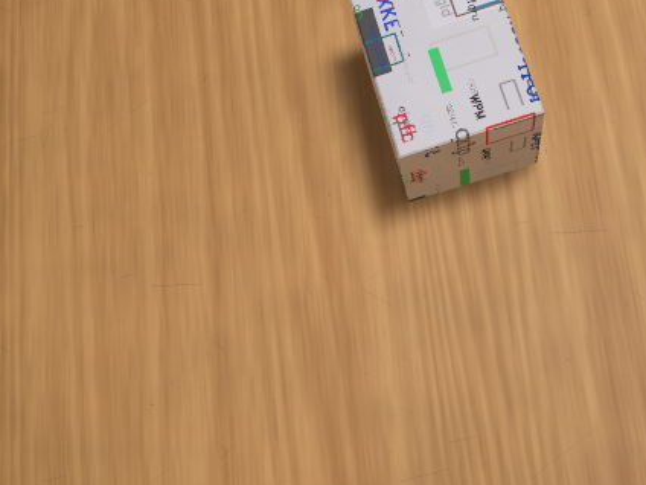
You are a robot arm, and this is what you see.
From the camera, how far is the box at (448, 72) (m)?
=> In this image, the depth of the box at (448, 72) is roughly 0.397m.
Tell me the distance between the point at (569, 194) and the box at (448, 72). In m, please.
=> Straight-line distance, the point at (569, 194) to the box at (448, 72): 0.086m.
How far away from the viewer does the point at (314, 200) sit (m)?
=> In camera coordinates, the point at (314, 200) has a depth of 0.453m.
